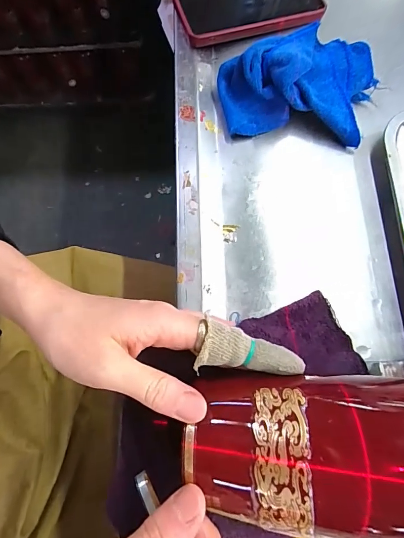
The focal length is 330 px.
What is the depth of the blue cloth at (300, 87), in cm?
34.0
